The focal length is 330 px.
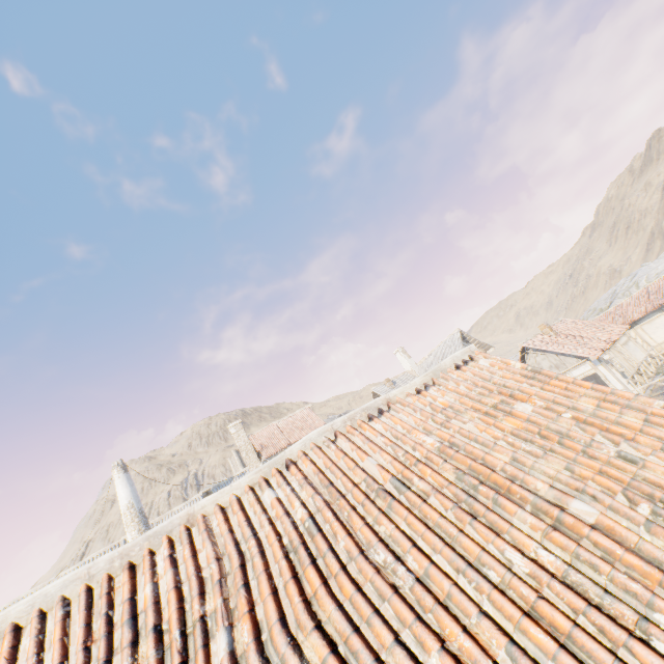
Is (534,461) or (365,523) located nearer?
(365,523)

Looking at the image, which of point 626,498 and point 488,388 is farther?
point 488,388

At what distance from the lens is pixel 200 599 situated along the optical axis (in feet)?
9.31

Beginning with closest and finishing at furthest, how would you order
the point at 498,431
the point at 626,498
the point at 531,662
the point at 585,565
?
1. the point at 531,662
2. the point at 585,565
3. the point at 626,498
4. the point at 498,431

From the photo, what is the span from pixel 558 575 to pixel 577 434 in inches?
65.2

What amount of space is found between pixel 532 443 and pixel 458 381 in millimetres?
1509

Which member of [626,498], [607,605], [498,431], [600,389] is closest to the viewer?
[607,605]

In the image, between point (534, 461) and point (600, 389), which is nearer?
point (534, 461)

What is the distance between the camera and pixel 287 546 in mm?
3172

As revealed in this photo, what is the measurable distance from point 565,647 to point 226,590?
8.30ft

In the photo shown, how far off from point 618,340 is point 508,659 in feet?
88.6

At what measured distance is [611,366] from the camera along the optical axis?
1967 cm

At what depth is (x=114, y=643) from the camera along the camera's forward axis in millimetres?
2695

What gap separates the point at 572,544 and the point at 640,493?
928 mm

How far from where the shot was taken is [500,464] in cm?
351

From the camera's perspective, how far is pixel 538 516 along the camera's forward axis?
294cm

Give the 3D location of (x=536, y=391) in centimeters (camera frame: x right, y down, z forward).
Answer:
(276, 80, 448)

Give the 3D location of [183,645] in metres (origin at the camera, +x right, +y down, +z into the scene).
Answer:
(-1.14, 2.40, 2.54)

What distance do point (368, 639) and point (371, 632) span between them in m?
0.05

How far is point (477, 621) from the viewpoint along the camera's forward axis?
2322 millimetres

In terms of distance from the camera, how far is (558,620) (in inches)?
87.0

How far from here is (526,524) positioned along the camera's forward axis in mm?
2885

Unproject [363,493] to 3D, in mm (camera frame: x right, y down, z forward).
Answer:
(336, 1712, 3523)
